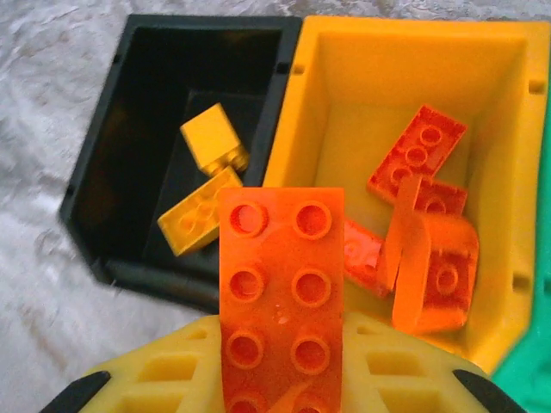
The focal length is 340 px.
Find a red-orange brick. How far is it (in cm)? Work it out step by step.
Pixel: (280, 292)
Endpoints: (219, 300), (343, 300)
Span in pixels = 343 - 219 = 124 px
Physical span ≈ 2.9 cm
Distance from the camera = focal length × physical span / span in pixels = 340 × 2.9 / 124 = 8.0 cm
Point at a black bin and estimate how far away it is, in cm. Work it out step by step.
Pixel: (112, 155)
Endpoints: (128, 289), (222, 16)
Span in pixels = √((222 - 128)² + (289 - 16)²) = 289 px
Physical span ≈ 18.6 cm
Distance from the camera = focal length × physical span / span in pixels = 340 × 18.6 / 289 = 21.9 cm
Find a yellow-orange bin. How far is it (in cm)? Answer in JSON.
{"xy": [405, 69], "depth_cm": 19.5}
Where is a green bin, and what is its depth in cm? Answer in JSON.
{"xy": [535, 370], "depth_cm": 14.2}
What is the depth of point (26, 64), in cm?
34.9
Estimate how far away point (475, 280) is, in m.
0.166
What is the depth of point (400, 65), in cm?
19.3
